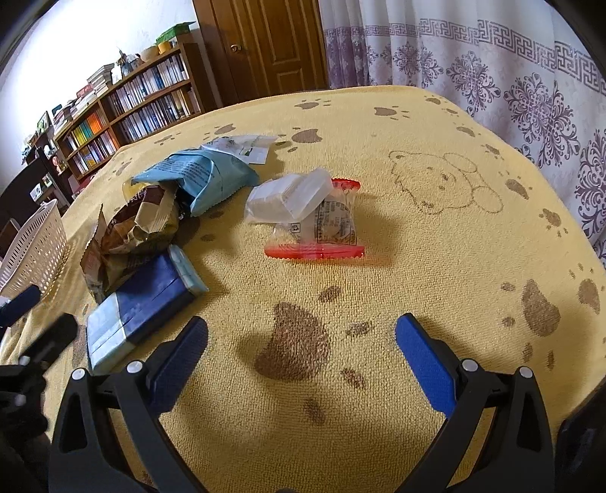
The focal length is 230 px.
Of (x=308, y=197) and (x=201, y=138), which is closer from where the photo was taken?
(x=308, y=197)

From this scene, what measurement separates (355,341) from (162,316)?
0.12 metres

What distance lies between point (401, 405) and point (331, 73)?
1497 millimetres

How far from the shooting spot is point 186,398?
10.1cm

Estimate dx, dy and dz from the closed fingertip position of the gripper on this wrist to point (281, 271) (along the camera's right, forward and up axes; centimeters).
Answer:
(-1.3, 1.8, 2.3)

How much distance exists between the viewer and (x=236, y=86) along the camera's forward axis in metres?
1.31

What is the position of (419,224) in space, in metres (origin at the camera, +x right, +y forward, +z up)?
(0.085, 0.151, 0.018)

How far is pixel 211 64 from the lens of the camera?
1.15 metres

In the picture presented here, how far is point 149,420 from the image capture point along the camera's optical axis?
40mm

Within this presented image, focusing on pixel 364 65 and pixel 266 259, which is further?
pixel 364 65

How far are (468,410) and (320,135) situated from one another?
0.29 meters

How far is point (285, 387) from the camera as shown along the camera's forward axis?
102mm

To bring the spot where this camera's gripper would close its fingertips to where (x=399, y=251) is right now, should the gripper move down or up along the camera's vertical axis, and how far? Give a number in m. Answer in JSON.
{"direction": "up", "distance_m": 0.036}

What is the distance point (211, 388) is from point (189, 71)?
1656 millimetres

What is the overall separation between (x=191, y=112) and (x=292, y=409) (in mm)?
1709

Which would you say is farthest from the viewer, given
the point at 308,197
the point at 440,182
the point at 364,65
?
the point at 364,65

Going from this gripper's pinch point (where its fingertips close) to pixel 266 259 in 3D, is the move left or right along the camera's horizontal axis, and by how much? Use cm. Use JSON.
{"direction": "left", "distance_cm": 2.5}

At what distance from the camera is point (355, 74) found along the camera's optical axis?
0.97 m

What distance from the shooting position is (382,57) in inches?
26.66

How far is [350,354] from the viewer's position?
10.8 centimetres

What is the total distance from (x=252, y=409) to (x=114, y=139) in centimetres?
209.2

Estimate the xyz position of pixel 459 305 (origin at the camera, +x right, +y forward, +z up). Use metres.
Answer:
(0.091, 0.109, -0.032)

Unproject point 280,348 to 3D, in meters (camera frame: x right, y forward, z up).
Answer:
(-0.011, 0.116, -0.052)

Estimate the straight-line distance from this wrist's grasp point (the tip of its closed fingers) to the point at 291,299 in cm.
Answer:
1.1

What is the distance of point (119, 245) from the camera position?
140 mm

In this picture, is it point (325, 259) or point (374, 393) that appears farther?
point (325, 259)

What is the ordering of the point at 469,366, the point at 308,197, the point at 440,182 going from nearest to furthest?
the point at 469,366
the point at 308,197
the point at 440,182
